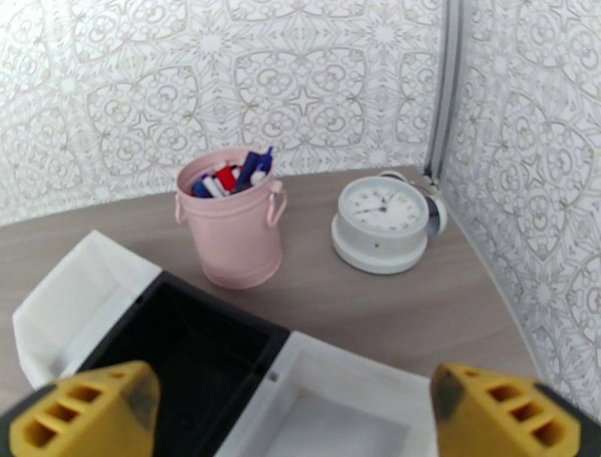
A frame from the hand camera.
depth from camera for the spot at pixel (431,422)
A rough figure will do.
20 centimetres.

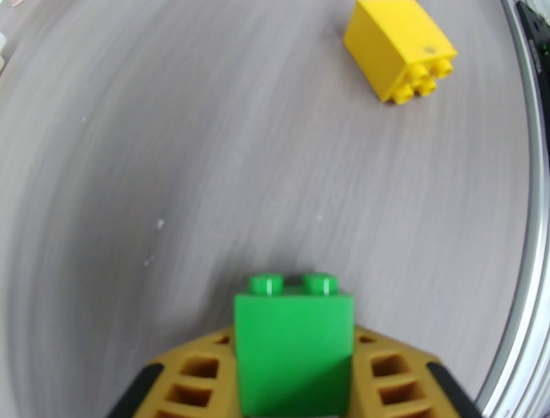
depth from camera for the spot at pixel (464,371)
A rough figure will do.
10 centimetres.

